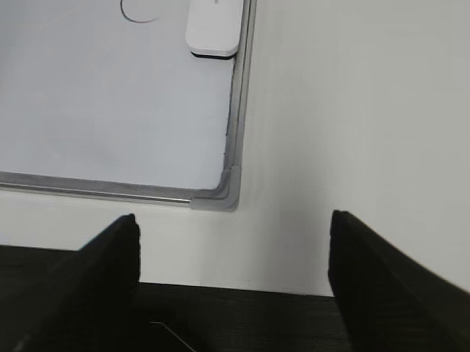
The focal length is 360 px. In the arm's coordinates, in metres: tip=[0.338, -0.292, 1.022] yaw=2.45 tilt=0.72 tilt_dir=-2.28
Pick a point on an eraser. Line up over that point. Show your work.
Eraser: pixel (214, 25)
Going straight down, the gripper lands at: (224, 261)
Error right in the image ≈ -0.012 m
Error up in the image ≈ 0.265 m
Image right, in the arm's axes = (cos(yaw), sin(yaw)) = (cos(2.45), sin(2.45)) = (-0.770, 0.638)
Image up, in the arm's axes = (-sin(yaw), cos(yaw)) = (-0.638, -0.770)
Move = error right × image right + error up × image up = -0.012 × (-0.770, 0.638) + 0.265 × (-0.638, -0.770) = (-0.160, -0.212) m
New position = tip + move = (0.338, -0.292) + (-0.160, -0.212) = (0.178, -0.504) m
Length of the move = √((-0.160)² + (-0.212)²) = 0.266 m
Lined up already (within 0.02 m)? 0.266 ≥ 0.02, so no
